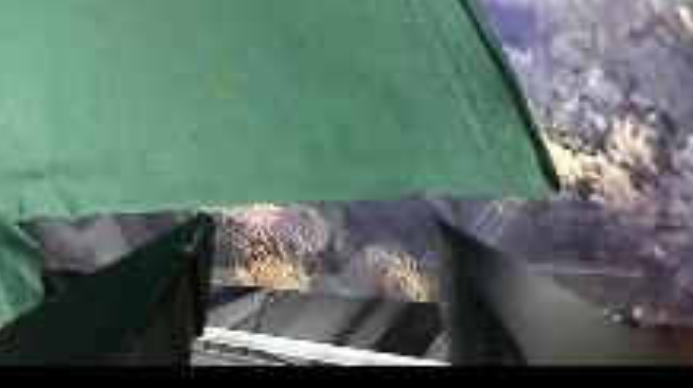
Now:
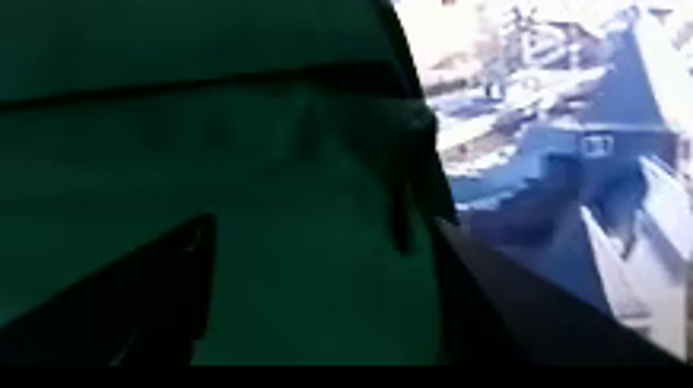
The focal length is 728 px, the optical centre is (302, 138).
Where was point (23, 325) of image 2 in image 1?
on the gripper
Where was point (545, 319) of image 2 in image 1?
on the gripper
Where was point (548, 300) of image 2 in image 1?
on the gripper
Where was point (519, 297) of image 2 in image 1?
on the gripper
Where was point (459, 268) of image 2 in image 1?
on the gripper
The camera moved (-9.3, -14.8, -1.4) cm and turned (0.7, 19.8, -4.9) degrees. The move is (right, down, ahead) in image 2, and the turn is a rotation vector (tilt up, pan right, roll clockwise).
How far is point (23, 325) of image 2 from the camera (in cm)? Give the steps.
In image 1: it moves with the camera, so can't triangulate
Estimated depth: about 10.9 cm
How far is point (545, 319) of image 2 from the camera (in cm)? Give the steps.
In image 1: it moves with the camera, so can't triangulate
Estimated depth: about 11.1 cm
